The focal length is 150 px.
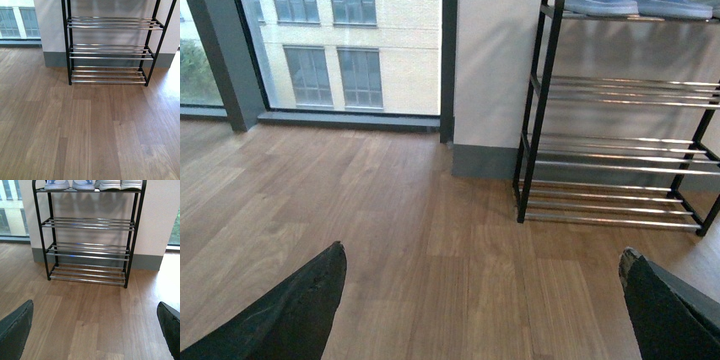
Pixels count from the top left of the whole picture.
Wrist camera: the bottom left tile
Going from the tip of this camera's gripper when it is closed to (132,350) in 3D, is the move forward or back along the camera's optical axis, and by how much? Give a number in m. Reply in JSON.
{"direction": "forward", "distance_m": 0.497}

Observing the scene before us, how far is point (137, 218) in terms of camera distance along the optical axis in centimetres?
70.2

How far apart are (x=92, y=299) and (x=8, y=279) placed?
1.928ft

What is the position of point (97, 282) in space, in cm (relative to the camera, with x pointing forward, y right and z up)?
(95.4, 4.8, -7.8)

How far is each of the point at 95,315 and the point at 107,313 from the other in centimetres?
6.3

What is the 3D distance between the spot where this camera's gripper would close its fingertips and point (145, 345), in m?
0.630

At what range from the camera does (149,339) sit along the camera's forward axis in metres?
0.638

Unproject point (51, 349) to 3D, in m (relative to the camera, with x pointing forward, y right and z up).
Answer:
(0.596, -0.157, -0.323)

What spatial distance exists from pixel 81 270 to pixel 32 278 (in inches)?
13.37

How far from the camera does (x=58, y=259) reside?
1.129m

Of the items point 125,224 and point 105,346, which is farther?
point 125,224

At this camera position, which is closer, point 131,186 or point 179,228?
point 131,186

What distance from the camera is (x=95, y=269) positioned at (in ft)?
3.609

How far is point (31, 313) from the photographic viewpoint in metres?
0.093

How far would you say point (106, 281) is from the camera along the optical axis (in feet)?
3.140

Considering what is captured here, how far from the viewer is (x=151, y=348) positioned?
23.86 inches

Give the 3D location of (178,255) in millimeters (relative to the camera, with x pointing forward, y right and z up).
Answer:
(1294, 749, 122)

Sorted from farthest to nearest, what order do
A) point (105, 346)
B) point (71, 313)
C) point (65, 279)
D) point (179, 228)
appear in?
point (179, 228) → point (65, 279) → point (71, 313) → point (105, 346)

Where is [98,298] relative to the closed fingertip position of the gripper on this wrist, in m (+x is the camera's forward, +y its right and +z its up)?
(0.742, 0.045, -0.138)

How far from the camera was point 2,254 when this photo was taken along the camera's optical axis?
127.1 centimetres

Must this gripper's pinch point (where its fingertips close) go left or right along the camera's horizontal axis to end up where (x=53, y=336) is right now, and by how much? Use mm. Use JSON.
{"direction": "left", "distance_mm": 162}

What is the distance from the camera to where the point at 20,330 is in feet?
0.257

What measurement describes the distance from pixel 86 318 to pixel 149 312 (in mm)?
322

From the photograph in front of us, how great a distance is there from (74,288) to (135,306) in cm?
36.2

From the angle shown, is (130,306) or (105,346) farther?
(130,306)

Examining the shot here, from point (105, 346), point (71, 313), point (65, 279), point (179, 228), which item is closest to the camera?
point (105, 346)

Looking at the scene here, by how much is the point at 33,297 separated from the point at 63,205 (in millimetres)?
588
